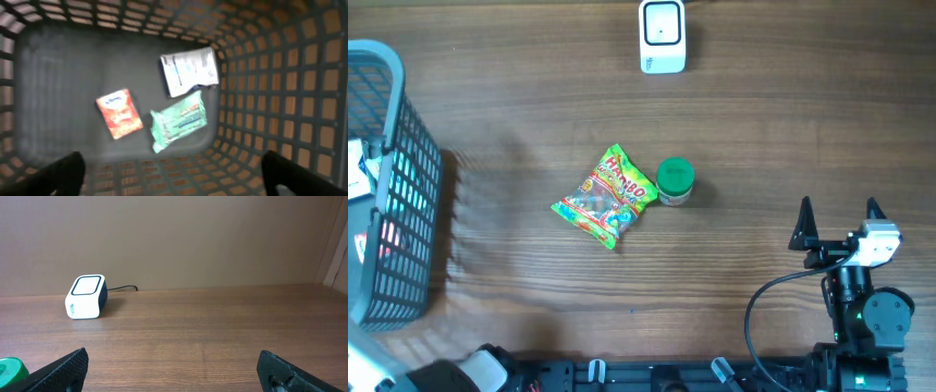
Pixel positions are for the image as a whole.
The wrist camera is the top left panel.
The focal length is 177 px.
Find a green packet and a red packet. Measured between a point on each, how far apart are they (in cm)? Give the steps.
Green packet: pixel (179, 121), depth ≈ 32.9 cm
Red packet: pixel (118, 113), depth ≈ 28.5 cm
Gap in the image plane ≈ 10.0 cm
Depth gap = 32.9 - 28.5 = 4.4 cm
Total distance = sqrt(gap in the image plane^2 + depth gap^2) = sqrt(10.0^2 + 4.4^2) = 10.9 cm
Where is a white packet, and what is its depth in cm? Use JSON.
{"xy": [190, 71], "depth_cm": 34.0}
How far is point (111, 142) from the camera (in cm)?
31.0
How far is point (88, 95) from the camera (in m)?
0.29
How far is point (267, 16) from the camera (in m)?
0.24
